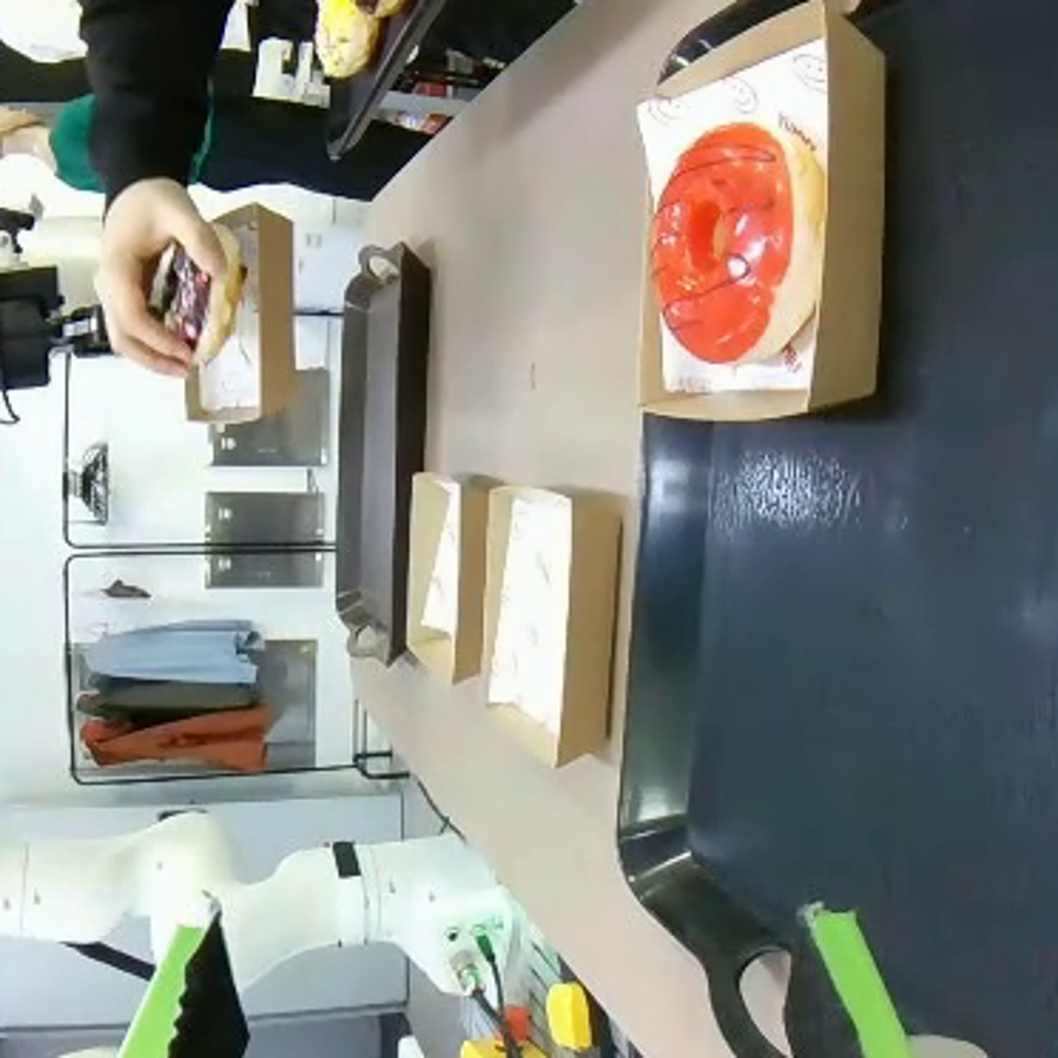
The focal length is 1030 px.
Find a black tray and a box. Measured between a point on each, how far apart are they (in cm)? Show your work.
Black tray: at (382, 538), depth ≈ 95.9 cm
Box: at (564, 723), depth ≈ 55.3 cm
Offset across the image ≈ 20.2 cm
Depth offset = 95.9 − 55.3 = 40.6 cm
Straight-line distance = √(offset across the image² + depth offset²) = √(20.2² + 40.6²) = 45.3 cm
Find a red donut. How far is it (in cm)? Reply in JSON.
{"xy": [723, 226], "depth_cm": 34.9}
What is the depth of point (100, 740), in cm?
452.3
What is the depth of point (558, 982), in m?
0.95
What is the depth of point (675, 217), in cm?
37.4
